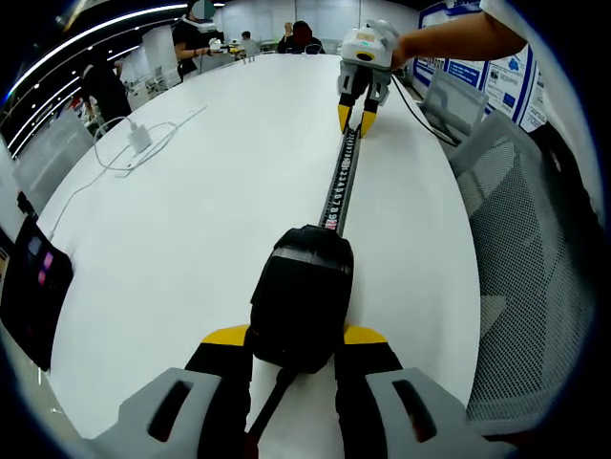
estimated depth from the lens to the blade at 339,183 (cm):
22
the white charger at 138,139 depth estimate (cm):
29
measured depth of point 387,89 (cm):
24
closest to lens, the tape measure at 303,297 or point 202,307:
tape measure at 303,297
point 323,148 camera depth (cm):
28
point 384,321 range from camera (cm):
15
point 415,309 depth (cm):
15
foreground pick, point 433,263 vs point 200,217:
point 433,263
